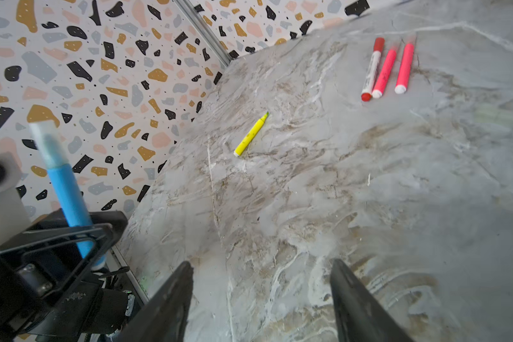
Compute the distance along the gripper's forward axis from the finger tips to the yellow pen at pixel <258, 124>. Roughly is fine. About 0.41 m, forward only.
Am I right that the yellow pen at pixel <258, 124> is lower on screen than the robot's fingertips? No.
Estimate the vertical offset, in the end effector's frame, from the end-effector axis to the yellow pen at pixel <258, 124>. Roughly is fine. It's 0.09 m down in the gripper's frame.
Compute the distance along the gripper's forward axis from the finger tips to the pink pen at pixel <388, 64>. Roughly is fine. About 0.33 m, forward only.
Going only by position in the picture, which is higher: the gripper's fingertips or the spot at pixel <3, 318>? In the picture, the gripper's fingertips appear higher than the spot at pixel <3, 318>.
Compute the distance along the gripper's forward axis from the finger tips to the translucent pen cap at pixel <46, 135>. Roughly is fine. About 0.10 m, forward only.
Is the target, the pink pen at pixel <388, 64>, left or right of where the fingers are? I'd say right.
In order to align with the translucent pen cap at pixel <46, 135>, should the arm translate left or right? Left, as far as I can tell.
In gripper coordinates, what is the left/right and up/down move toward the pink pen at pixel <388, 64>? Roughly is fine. Move 0.22 m right and 0.04 m up.
